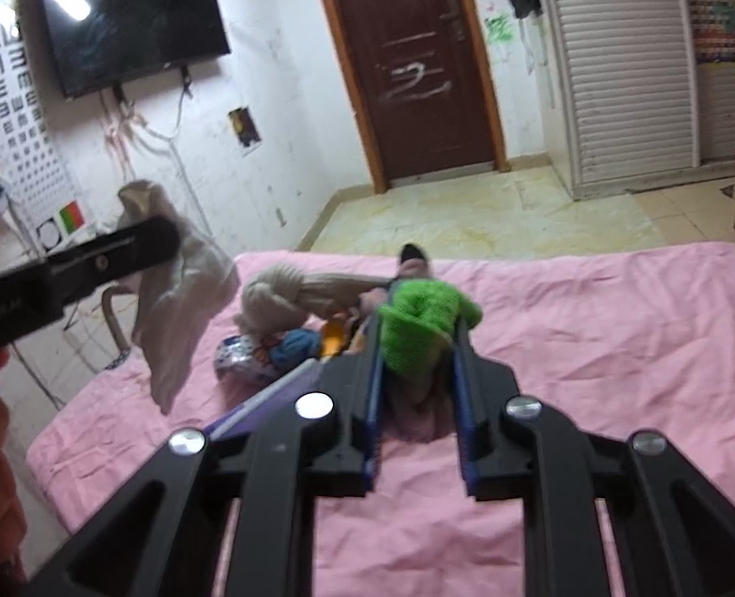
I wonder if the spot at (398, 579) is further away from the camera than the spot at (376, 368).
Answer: yes
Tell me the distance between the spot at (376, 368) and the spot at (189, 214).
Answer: 1.53 meters
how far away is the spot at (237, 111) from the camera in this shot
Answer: 1.74 meters
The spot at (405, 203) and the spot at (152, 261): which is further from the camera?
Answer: the spot at (405, 203)
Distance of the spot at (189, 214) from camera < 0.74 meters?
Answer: no
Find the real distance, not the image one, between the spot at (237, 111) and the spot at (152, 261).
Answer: 1.88 meters
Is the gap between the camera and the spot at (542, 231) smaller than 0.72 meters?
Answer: no
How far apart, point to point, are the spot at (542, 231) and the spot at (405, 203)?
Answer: 0.96 meters
